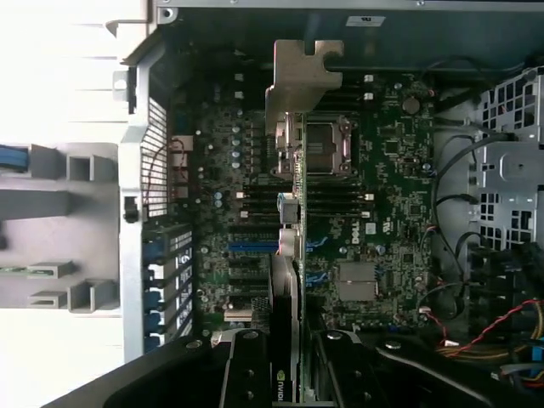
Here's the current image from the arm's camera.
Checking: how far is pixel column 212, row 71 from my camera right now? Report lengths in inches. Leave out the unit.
15.3

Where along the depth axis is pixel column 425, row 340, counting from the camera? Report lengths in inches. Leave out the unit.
15.4

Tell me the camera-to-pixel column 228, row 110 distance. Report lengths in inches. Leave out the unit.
15.5

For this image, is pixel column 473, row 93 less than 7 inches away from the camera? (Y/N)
N.

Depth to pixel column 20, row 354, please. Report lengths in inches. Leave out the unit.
16.6

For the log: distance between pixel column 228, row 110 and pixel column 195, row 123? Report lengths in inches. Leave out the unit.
1.7

